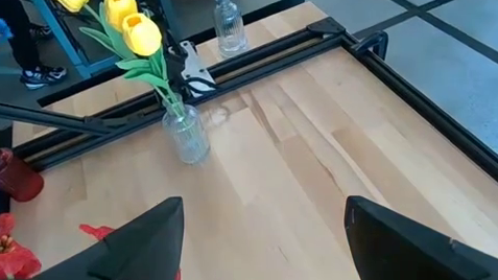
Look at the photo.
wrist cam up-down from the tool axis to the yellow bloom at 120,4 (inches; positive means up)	3.0
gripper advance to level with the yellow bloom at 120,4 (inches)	10.2
